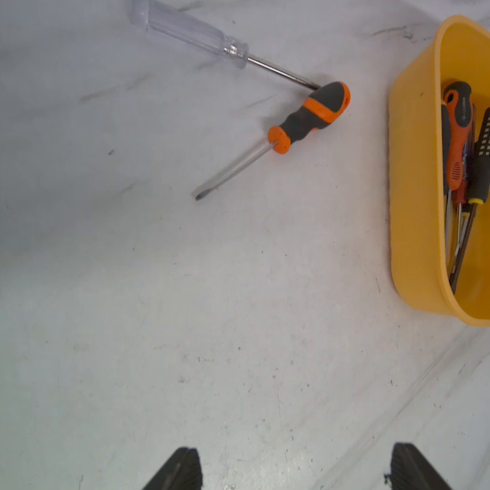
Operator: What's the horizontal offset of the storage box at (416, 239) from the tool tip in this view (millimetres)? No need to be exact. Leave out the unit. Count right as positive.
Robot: 107
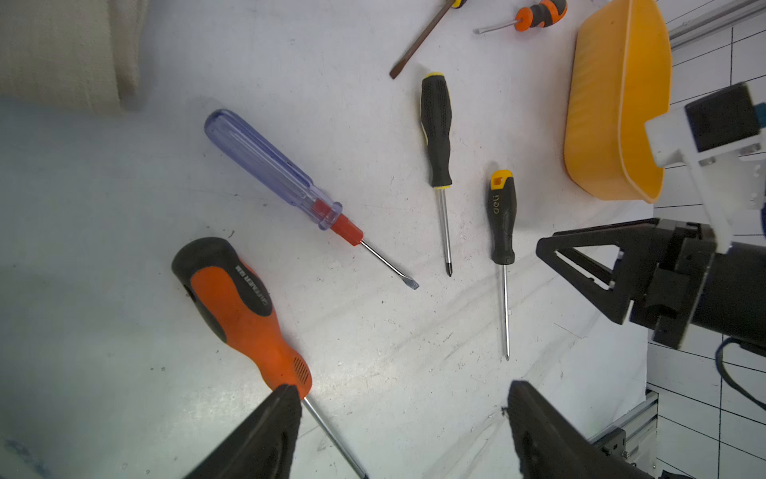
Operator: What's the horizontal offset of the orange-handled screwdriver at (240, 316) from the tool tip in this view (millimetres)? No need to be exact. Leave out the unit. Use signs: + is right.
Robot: -76
